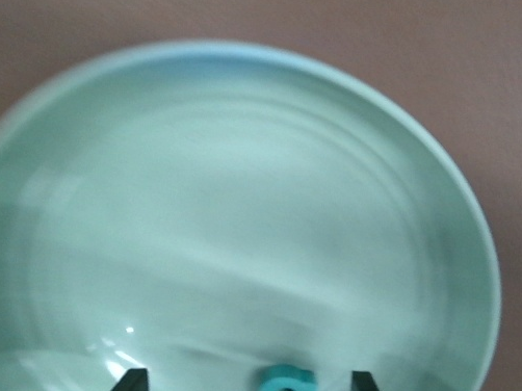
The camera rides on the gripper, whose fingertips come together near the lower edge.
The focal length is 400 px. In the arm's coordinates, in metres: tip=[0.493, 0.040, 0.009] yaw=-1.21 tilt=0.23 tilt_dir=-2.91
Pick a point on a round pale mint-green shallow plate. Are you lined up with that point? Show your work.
Round pale mint-green shallow plate: pixel (206, 213)
Where the gripper would land: (255, 362)
Gap right in the image ≈ -0.017 m
Gap up in the image ≈ 0.069 m
Image right, in the arm's axes = (cos(yaw), sin(yaw)) = (cos(-1.21), sin(-1.21)) = (0.353, -0.936)
Image up, in the arm's axes = (-sin(yaw), cos(yaw)) = (0.936, 0.353)
Move = gap right × image right + gap up × image up = -0.017 × (0.353, -0.936) + 0.069 × (0.936, 0.353) = (0.059, 0.040) m
New position = tip + move = (0.493, 0.040) + (0.059, 0.040) = (0.552, 0.080) m
Length of the move = √(0.059² + 0.040²) = 0.071 m
Lined up (within 0.02 m)? 0.071 ≥ 0.02, so no
